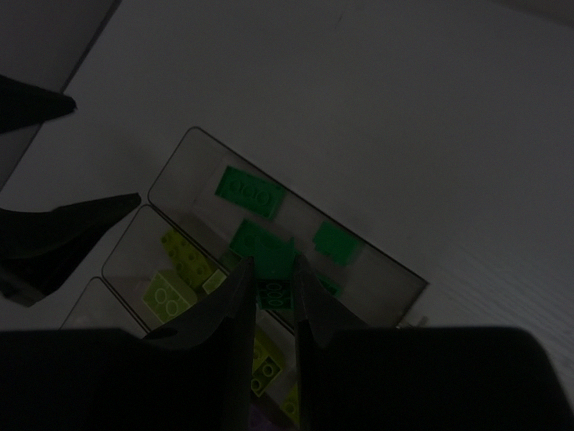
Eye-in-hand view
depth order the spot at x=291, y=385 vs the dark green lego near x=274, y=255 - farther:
the spot at x=291, y=385
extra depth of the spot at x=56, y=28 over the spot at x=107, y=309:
5 inches
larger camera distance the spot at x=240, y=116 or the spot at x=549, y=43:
the spot at x=240, y=116
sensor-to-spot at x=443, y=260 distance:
11 inches
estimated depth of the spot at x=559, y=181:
10 inches
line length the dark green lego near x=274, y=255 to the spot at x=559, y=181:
9 inches
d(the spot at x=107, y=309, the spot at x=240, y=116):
10 inches
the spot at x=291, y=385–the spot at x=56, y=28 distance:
23 inches
